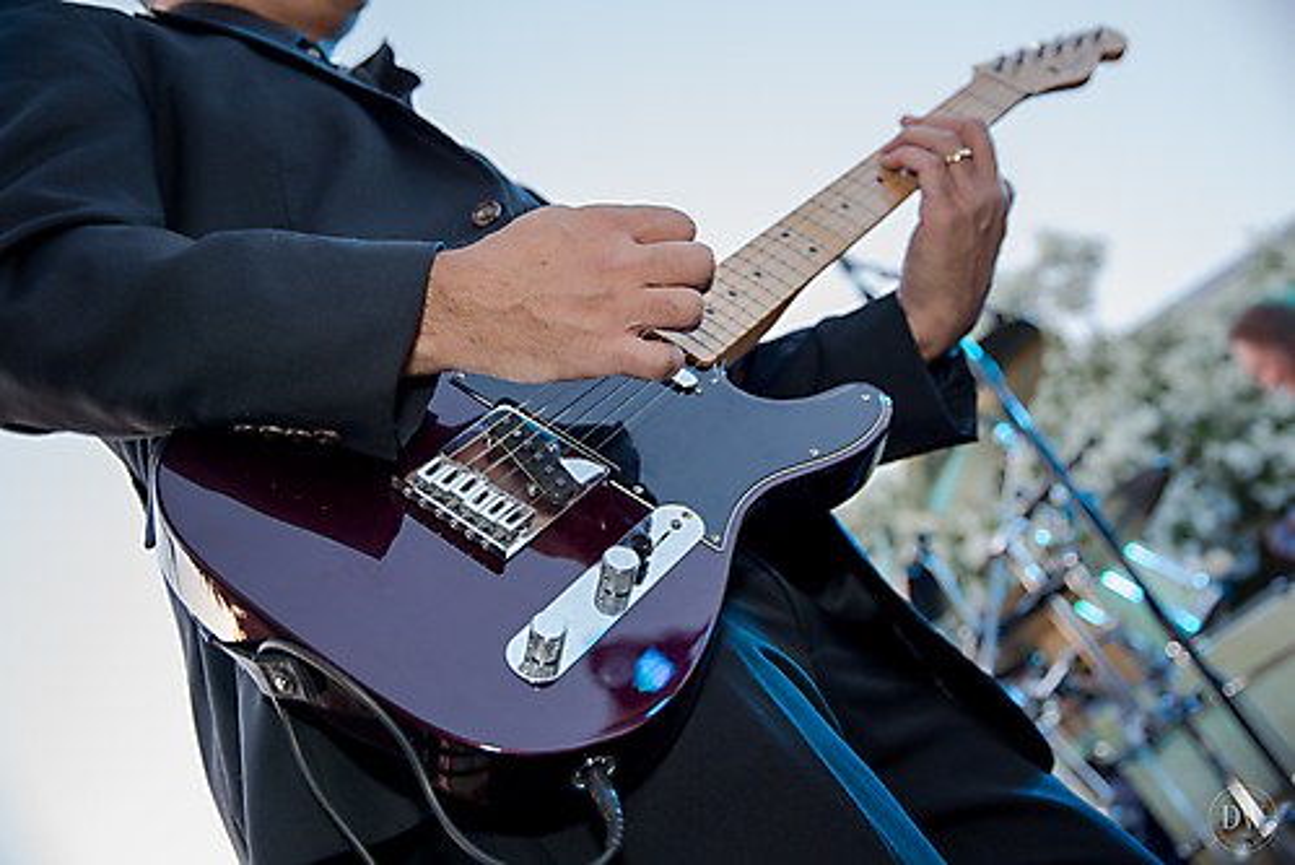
[request] What's the grasp width for the chrome control plate seen at (587, 590) in cm? Roughly is fine.
[reply] 3 centimetres
[request] Work out how far the guitar neck seen at (816, 237) is from the camera's viewpoint. [cm] Roughly is fine.
[reply] 70 centimetres
[request] how far away is the guitar bridge seen at (502, 481) from the camera in this shot
[cm] Roughly is fine.
[reply] 49 centimetres
[request] I'd like to know the width of the guitar bridge seen at (502, 481). [cm] Roughly is fine.
[reply] 8 centimetres
[request] For a two-finger grasp, how wide is the guitar neck seen at (816, 237) in cm? Roughly is fine.
[reply] 5 centimetres
